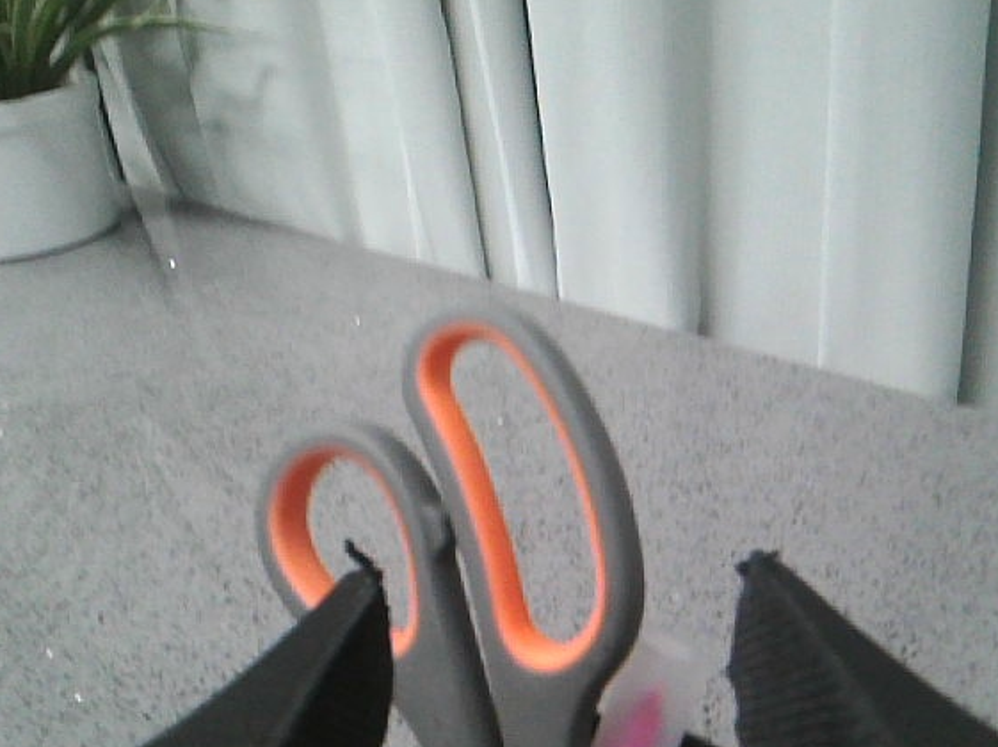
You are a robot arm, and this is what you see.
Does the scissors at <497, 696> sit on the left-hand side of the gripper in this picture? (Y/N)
Y
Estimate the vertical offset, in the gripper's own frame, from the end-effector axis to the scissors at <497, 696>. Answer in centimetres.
down by 2.9 cm
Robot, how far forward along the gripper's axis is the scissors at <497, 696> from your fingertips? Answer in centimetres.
about 2.2 cm
